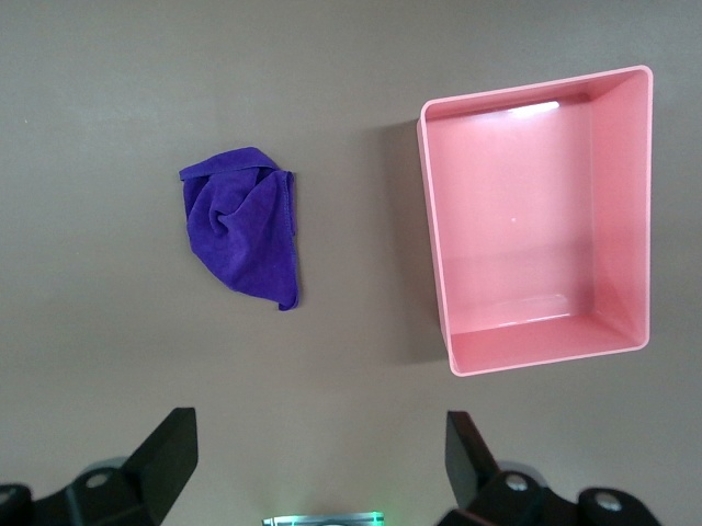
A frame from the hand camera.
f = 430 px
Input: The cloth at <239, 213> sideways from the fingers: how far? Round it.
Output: Estimate: 12 cm to the left.
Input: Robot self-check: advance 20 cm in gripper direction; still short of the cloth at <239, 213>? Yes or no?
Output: yes
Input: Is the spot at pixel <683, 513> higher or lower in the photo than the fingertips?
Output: The spot at pixel <683, 513> is lower in the photo.
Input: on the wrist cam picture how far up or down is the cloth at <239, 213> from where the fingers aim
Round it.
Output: Nudge it 8 cm up.
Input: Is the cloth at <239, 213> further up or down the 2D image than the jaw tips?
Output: The cloth at <239, 213> is further up in the 2D image.
